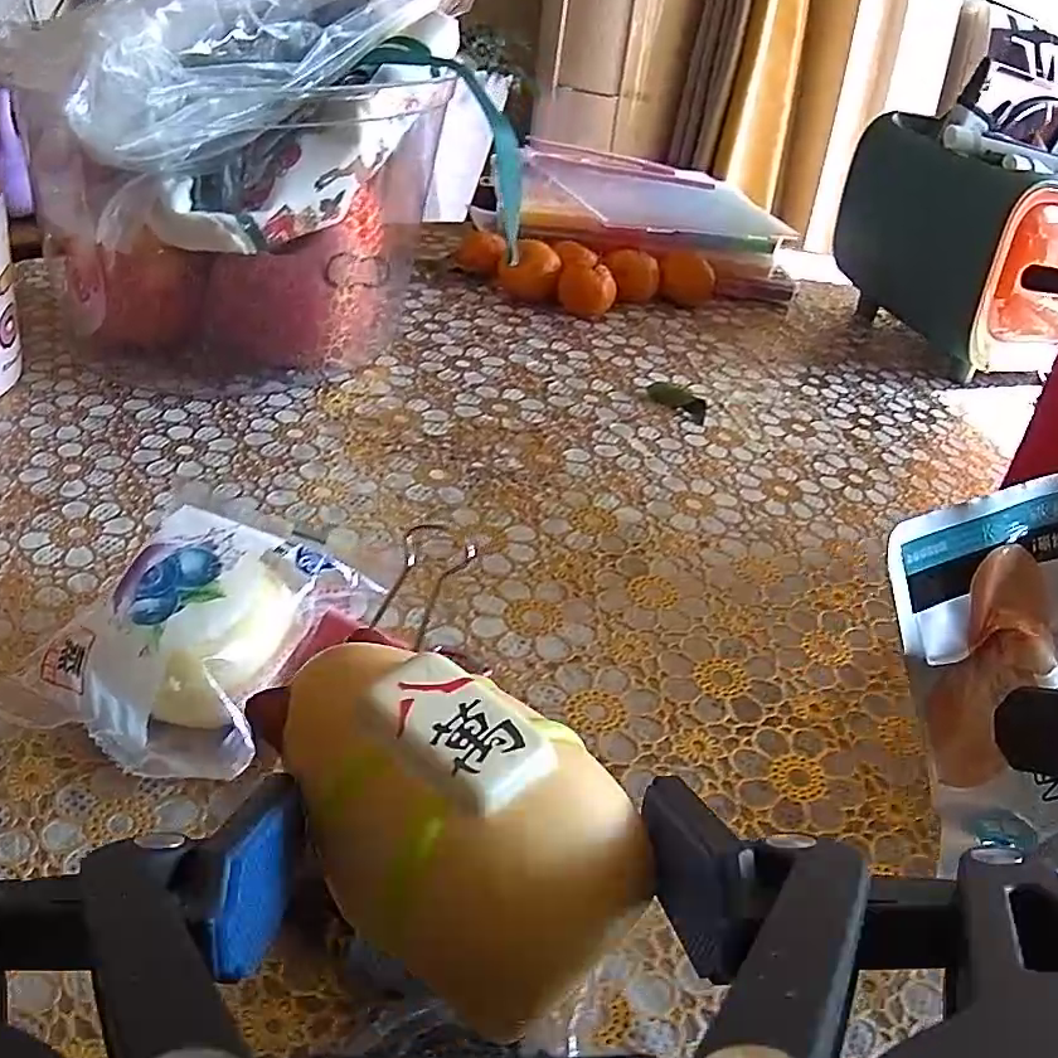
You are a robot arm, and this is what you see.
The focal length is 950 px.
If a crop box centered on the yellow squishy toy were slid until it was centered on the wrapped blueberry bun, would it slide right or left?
left
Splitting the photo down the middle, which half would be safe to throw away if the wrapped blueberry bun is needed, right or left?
right
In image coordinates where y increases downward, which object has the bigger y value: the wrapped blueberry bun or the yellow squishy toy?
the yellow squishy toy
